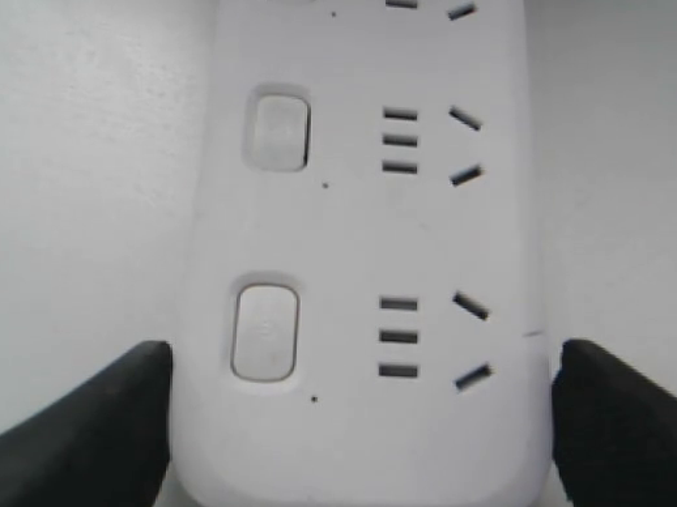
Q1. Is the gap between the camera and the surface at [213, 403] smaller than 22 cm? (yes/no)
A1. Yes.

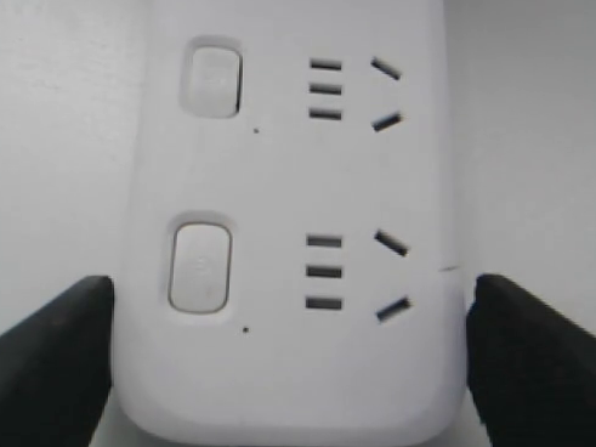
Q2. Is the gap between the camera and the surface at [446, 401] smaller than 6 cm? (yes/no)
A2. No.

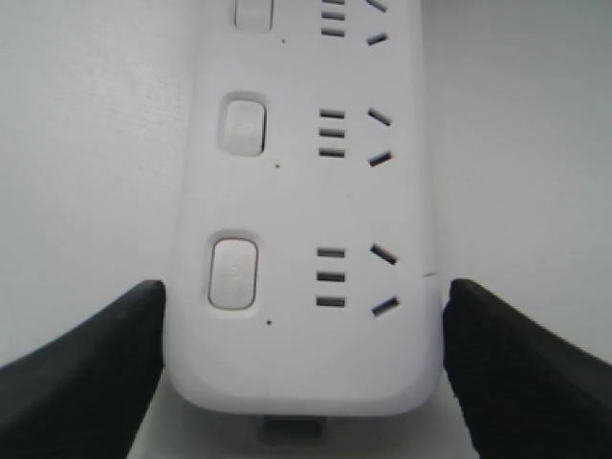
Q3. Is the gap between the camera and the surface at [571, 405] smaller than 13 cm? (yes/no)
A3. Yes.

